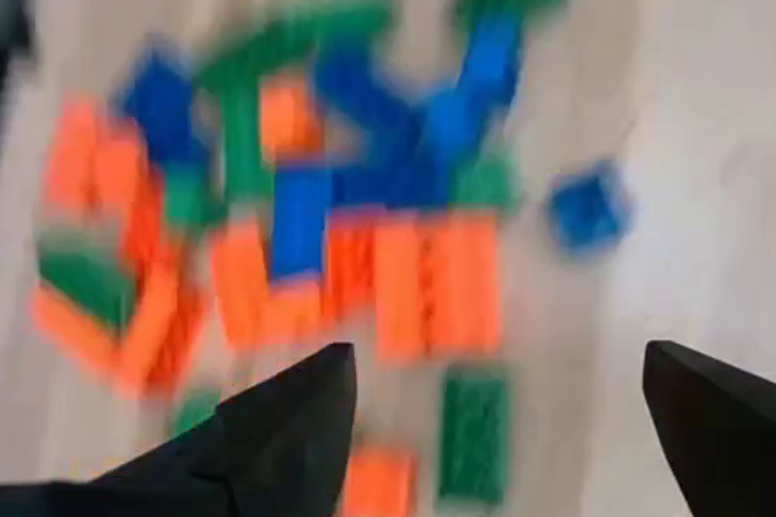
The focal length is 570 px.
Compared with the jaws, is the blue brick at (590,204) on the left or the right? Right
How far left/right must the TCP travel to sit in line with the orange block at (378,505)? Left 4.4 cm
In the approach direction, what's the distance between the fingertips and the orange block at (378,505)? 11.9 cm
As seen by the hand camera, should the hand move up or down to line up on the green block at (475,388)? Down
